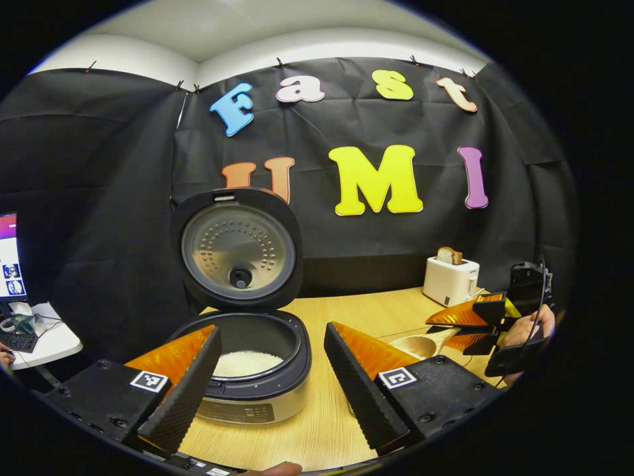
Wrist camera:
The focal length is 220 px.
the open rice cooker near (249, 344) or the point at (367, 172) in front - the open rice cooker near (249, 344)
the point at (267, 356) camera depth - 307 mm
distance camera to the point at (204, 347) - 95 mm
distance between the point at (327, 225) and the open rice cooker near (249, 344) - 510 mm
sensor-to-point at (327, 225) distance - 729 mm
the point at (397, 305) camera distance - 623 mm
the point at (294, 105) depth value - 713 mm
distance from camera to the point at (415, 224) - 689 mm
